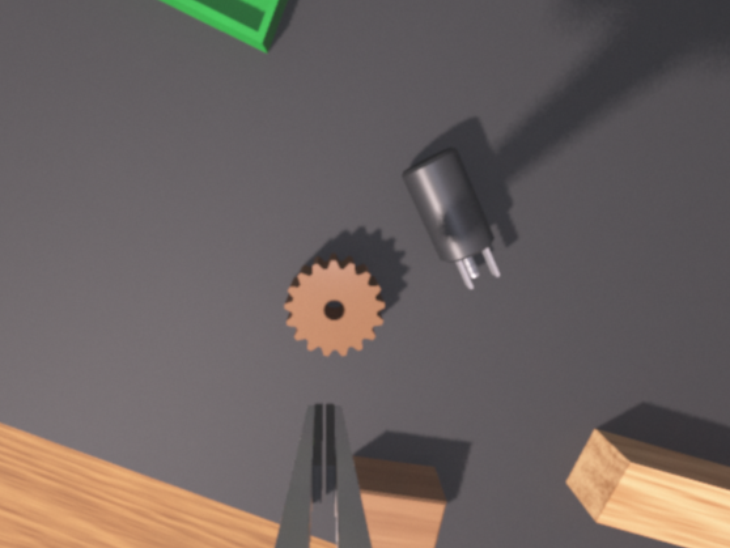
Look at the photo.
- left or right to line up w/ the block near column 673, row 497?
[1] right
[2] left
- [1]
- What about the gear, within 0.035 m of the jaw tips?
[1] Yes
[2] No
- [2]
- How would you describe where the block near column 400, row 505 is, relative to the fingers, on all three gripper axes?
[1] 0.040 m to the left, then 0.094 m down, then 0.064 m forward
[2] 0.040 m to the left, then 0.094 m up, then 0.064 m forward
[3] 0.040 m to the right, then 0.094 m down, then 0.064 m forward
[4] 0.040 m to the right, then 0.094 m up, then 0.064 m forward
- [3]
- If I want the fingers aimed exactly at the plug near column 450, row 211, how do I shift them without going forward?
[1] 0.053 m to the left, then 0.055 m down
[2] 0.053 m to the right, then 0.055 m down
[3] 0.053 m to the left, then 0.055 m up
[4] 0.053 m to the right, then 0.055 m up
- [4]
- Up or down, and how much, to bring the fingers in line with the spot at pixel column 68, row 225 in the wrist camera picture?
[1] 0.044 m down
[2] 0.044 m up
- [2]
- Is the block near column 673, row 497 still farther away than 0.14 m along the line the tool tip is pointing?
[1] Yes
[2] No
- [2]
